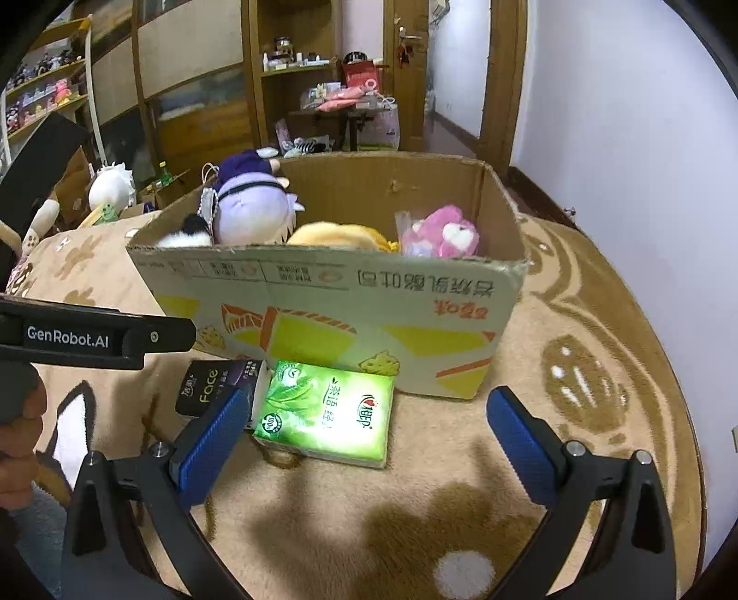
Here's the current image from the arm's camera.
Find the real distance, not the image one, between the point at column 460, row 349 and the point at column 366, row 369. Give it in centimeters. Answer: 6.0 cm
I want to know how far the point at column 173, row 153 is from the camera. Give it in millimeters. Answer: 1154 mm
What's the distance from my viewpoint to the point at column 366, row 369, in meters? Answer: 0.169 m
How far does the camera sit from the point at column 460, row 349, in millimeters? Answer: 138 mm
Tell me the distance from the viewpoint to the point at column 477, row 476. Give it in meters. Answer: 0.143 m
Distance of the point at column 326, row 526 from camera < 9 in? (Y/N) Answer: Y
